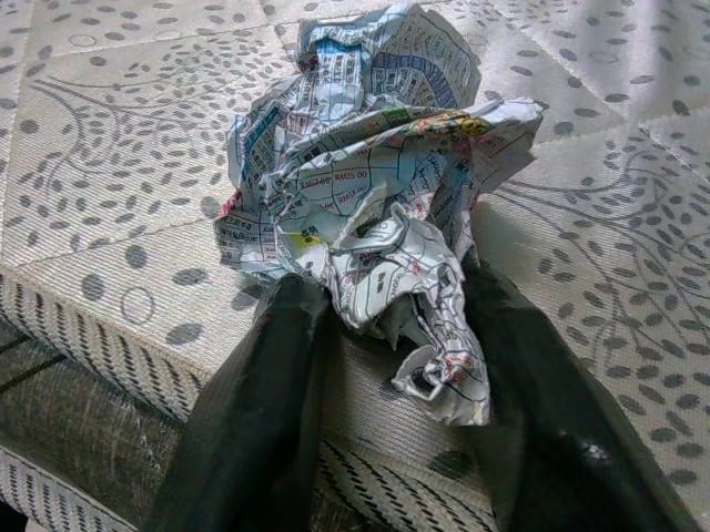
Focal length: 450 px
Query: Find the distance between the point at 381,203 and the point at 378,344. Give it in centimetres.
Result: It's about 3.1 centimeters.
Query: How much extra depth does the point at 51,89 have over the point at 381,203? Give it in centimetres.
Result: 6.4 centimeters.
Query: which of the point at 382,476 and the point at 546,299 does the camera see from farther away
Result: The point at 546,299, it's more distant.
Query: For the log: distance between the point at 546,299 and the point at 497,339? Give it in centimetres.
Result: Just about 3.4 centimeters.
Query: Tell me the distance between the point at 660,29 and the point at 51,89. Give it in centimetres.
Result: approx 23.7 centimeters
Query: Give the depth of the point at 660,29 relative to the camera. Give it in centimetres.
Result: Maybe 18.5 centimeters.
